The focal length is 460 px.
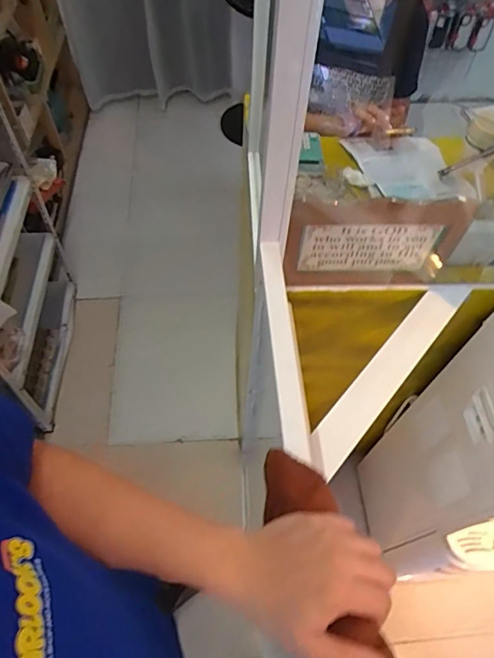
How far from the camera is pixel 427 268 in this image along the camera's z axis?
672 mm

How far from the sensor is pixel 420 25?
3.544 feet

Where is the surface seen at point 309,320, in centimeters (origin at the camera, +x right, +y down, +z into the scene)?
(10.2, -1.6, 74.5)

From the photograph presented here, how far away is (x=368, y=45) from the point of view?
1.340 metres

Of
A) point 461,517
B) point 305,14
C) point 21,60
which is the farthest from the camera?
point 21,60

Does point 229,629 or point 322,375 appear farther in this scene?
point 229,629

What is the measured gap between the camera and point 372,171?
0.919 m

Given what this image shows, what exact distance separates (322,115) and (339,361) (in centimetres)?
67.8

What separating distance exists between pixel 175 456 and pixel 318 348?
85.6 cm

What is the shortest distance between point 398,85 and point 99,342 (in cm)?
139.4

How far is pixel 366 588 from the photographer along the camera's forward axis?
1.217ft

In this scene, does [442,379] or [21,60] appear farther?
[21,60]

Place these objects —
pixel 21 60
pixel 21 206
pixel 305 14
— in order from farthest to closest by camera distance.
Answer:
pixel 21 60
pixel 21 206
pixel 305 14

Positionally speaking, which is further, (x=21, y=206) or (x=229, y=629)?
(x=21, y=206)

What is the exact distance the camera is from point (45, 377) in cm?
157.9

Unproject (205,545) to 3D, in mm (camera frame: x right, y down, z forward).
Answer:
(-34, 183, 403)

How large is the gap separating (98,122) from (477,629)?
2683 mm

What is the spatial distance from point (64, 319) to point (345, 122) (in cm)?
122.1

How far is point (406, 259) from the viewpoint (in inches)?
25.68

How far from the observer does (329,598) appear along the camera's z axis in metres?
0.362

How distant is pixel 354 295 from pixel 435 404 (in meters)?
0.388

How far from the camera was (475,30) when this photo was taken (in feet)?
7.073

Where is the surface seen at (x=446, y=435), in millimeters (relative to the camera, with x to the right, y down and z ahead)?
(392, 208, 911)
